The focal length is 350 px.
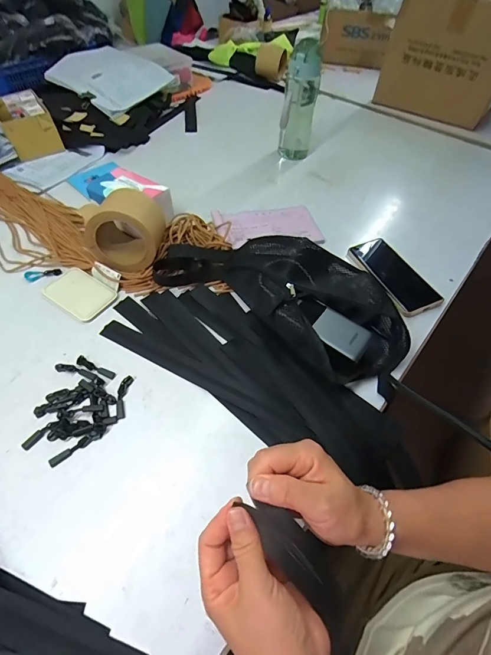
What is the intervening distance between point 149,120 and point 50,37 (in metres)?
1.112

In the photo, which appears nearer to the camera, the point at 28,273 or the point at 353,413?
the point at 353,413

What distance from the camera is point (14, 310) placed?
0.514 m

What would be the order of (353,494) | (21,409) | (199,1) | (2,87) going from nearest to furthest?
1. (353,494)
2. (21,409)
3. (2,87)
4. (199,1)

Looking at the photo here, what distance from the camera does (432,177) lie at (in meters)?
1.097

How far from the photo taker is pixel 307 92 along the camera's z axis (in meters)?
0.673

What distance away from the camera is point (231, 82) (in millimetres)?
1031

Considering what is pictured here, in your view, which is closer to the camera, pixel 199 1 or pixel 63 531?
pixel 63 531

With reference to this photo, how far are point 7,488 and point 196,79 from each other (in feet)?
3.578

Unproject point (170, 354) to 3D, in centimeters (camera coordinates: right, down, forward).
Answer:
(-10.3, 3.7, 47.4)

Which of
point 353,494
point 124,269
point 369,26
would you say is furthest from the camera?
point 369,26

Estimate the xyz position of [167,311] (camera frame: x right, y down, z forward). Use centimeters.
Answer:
(-11.6, -2.3, 51.5)

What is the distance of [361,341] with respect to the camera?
44.2cm

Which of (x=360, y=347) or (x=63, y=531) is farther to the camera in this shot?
(x=360, y=347)

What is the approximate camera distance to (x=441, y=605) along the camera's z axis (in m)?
0.321

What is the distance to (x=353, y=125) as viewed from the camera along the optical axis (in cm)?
108.7

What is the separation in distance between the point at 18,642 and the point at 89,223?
0.464m

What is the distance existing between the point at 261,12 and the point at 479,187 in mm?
956

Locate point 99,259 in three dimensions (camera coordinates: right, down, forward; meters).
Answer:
(-0.225, -0.105, 0.531)

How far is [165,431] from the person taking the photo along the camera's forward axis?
416 millimetres

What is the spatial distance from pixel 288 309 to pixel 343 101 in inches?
34.44

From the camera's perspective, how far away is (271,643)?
223mm

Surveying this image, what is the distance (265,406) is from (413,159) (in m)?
1.002
